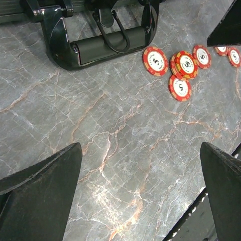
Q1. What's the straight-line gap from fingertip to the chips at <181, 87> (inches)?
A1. ~7 inches

